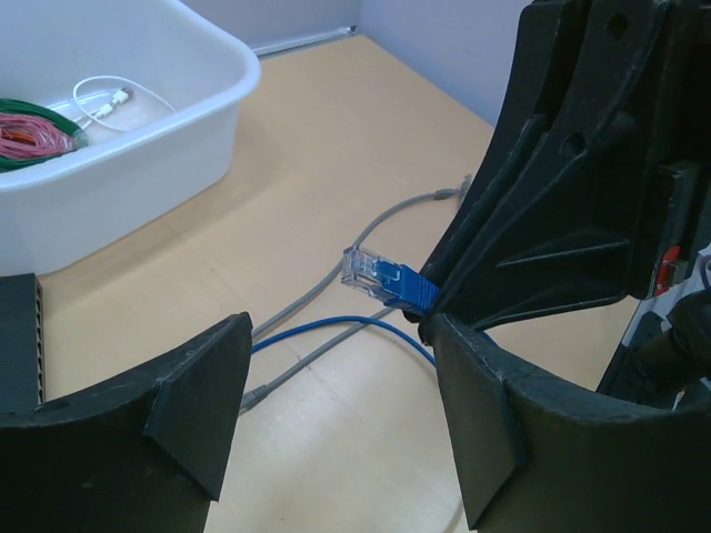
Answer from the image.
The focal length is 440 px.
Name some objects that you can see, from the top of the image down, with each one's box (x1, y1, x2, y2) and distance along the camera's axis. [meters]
- white plastic bin: [0, 0, 260, 274], 0.356 m
- white usb cable: [72, 76, 176, 132], 0.570 m
- green cable: [0, 99, 88, 172], 0.502 m
- pink cable: [0, 112, 76, 160], 0.478 m
- black box: [0, 274, 44, 414], 0.346 m

